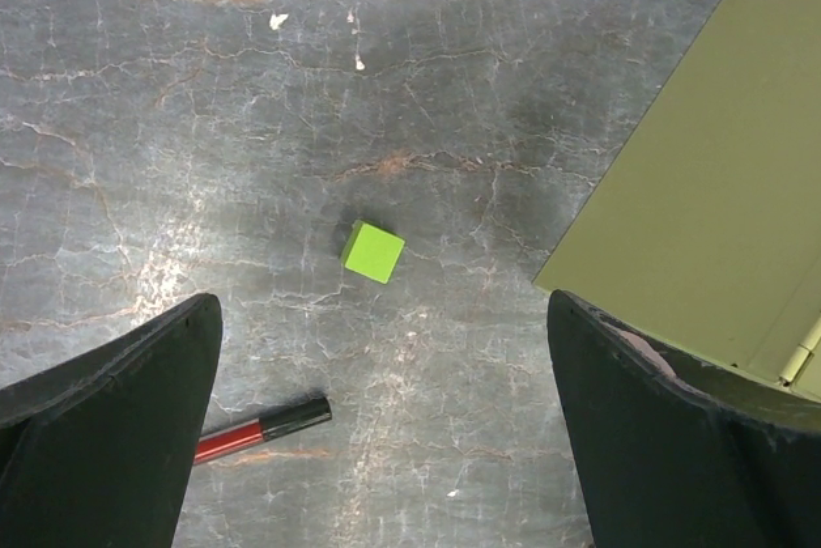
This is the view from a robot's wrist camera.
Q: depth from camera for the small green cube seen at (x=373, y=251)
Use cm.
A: Approximately 29.2 centimetres.
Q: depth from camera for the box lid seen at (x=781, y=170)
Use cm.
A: Approximately 22.1 centimetres.
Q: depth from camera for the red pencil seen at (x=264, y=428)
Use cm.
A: Approximately 30.5 centimetres.
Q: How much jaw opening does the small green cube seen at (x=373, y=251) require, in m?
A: Looks like 0.028 metres.
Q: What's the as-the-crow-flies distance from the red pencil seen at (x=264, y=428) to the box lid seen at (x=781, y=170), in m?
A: Straight line: 0.271 metres.
